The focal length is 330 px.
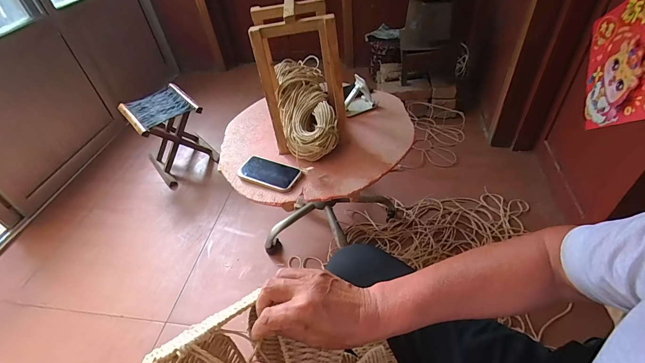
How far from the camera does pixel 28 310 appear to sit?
104.4cm

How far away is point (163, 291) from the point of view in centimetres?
105.2

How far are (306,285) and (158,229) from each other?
105.0cm

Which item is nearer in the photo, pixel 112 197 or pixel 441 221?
pixel 441 221

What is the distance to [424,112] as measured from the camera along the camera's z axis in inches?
60.91

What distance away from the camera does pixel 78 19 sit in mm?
1462

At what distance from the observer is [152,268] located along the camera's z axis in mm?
1111

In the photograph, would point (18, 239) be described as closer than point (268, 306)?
No

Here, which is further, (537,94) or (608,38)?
(537,94)

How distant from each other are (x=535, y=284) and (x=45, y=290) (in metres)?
1.389

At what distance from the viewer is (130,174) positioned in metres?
1.464

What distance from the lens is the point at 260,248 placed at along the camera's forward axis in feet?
3.710

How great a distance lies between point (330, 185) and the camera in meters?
0.784

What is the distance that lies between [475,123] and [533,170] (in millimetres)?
345

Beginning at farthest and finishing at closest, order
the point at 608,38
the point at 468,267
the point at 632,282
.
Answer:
the point at 608,38 → the point at 468,267 → the point at 632,282

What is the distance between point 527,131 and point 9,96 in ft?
6.683

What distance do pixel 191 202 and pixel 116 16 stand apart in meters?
1.105

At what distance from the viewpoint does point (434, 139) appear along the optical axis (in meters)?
1.440

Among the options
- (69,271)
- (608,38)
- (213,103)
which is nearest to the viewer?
(608,38)

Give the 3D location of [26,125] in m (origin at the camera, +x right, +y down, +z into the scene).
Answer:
(-1.184, -0.225, 1.300)

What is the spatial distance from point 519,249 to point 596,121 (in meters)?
0.853

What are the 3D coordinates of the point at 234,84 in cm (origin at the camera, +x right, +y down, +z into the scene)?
(-52.8, -58.1, 195.1)

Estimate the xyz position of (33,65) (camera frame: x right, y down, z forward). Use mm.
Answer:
(-1177, -472, 1325)
